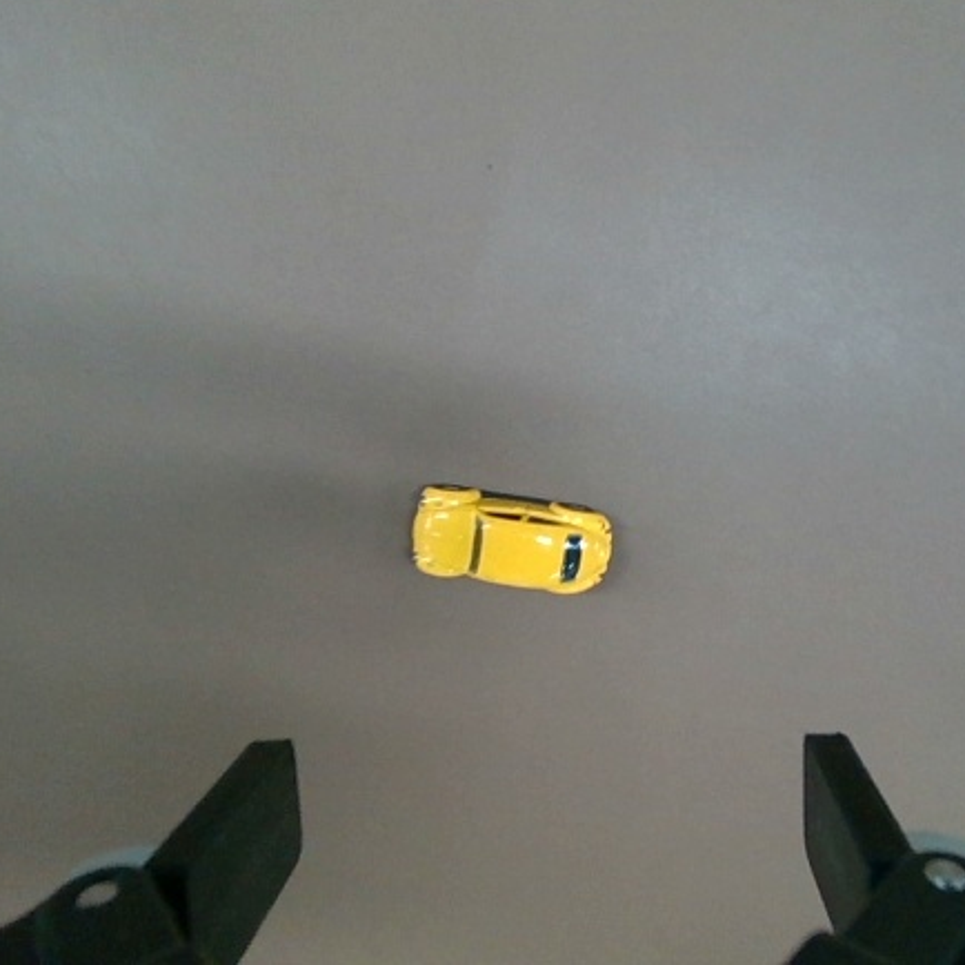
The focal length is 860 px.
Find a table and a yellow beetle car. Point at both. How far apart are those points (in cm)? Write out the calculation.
Table: at (894, 230), depth ≈ 45.9 cm
Yellow beetle car: at (516, 539), depth ≈ 43.2 cm
Gap across the image ≈ 25.6 cm
Depth gap = 45.9 − 43.2 = 2.7 cm
Total distance = √(gap across the image² + depth gap²) = √(25.6² + 2.7²) = 25.7 cm
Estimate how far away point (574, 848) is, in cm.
49.8
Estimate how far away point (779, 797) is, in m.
0.495
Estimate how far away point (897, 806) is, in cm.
49.6
